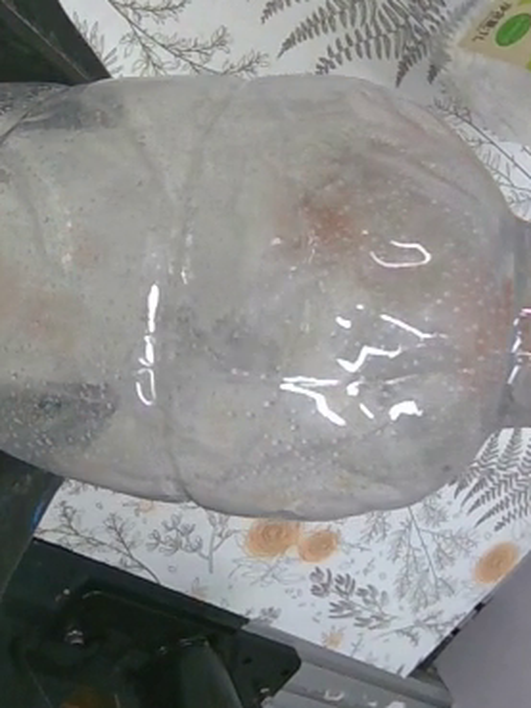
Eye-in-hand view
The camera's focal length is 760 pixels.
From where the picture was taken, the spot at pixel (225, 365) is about 79mm away.
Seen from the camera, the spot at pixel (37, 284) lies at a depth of 81mm.
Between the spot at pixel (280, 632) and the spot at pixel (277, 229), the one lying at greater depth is the spot at pixel (280, 632).
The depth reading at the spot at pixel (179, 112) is 85mm.
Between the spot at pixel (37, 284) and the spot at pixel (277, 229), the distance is 27mm.
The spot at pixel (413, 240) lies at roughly 80mm from the camera.
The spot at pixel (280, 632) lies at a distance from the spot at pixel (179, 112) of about 522mm.
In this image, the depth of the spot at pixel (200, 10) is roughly 305mm.
